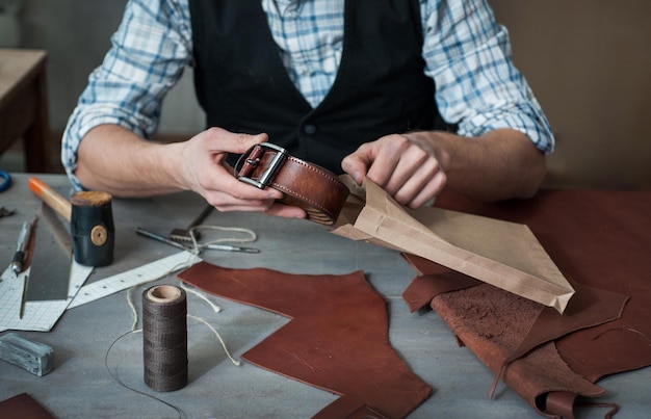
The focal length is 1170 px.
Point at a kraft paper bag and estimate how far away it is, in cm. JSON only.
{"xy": [457, 242], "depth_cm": 121.7}
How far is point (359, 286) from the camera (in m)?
1.274
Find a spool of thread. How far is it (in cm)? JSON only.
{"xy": [164, 337], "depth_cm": 106.7}
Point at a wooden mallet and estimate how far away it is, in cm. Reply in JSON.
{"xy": [83, 221], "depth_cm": 128.5}
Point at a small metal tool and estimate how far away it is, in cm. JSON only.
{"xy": [201, 246], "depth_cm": 135.8}
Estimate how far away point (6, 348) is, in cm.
111.0
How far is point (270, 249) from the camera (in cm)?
136.7
